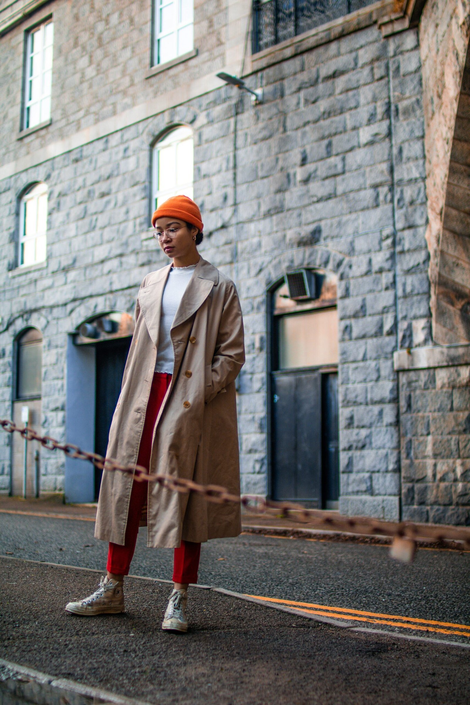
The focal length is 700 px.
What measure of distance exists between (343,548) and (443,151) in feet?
15.1

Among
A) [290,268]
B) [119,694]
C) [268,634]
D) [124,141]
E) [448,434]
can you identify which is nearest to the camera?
[119,694]

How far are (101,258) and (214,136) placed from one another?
3331 millimetres

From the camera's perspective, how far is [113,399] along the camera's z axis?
14.1 metres

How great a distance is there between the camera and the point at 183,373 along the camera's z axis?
356 centimetres

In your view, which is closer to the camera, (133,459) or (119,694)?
(119,694)

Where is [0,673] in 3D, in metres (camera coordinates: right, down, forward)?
(-0.91, 1.25, 2.72)

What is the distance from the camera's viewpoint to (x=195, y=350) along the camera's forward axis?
3.62 meters

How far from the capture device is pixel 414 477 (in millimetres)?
9102

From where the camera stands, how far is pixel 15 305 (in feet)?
50.5

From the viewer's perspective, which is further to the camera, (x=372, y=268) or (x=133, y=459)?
(x=372, y=268)

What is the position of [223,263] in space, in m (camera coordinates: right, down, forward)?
(-0.20, -1.47, 11.53)

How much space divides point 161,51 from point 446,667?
1259 centimetres

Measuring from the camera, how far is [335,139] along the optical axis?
10.4 metres

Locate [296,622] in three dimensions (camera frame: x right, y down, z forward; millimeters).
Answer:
(324, 1427, 3699)

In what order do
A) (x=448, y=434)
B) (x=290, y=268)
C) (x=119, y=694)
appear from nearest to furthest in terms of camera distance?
(x=119, y=694) < (x=448, y=434) < (x=290, y=268)

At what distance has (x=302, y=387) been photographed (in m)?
10.6

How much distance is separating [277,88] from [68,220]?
5.46 m

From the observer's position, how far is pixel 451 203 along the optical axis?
8375 millimetres

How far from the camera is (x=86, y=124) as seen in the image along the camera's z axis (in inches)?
562

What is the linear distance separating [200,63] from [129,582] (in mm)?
10144

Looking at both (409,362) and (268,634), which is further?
(409,362)

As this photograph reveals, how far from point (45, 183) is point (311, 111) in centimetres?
691
